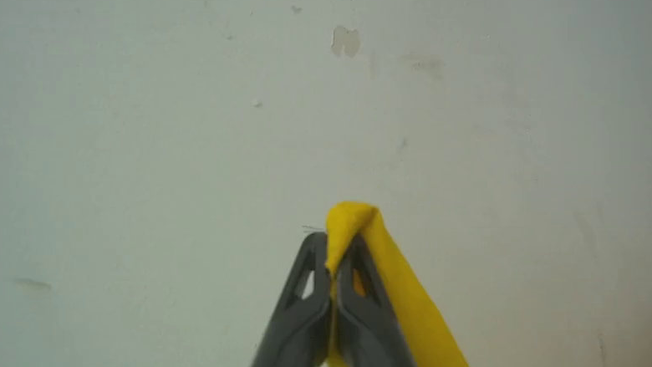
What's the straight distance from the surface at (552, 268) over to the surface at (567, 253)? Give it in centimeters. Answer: Approx. 1.5 centimeters
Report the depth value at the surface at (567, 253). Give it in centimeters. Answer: Approx. 24.8 centimeters
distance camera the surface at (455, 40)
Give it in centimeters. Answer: Approx. 26.4 centimeters
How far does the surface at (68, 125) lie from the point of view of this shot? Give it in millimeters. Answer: Approx. 232 millimeters
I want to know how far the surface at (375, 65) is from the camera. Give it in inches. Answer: Approx. 10.0 inches
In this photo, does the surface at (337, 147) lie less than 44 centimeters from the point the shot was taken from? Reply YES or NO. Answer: YES
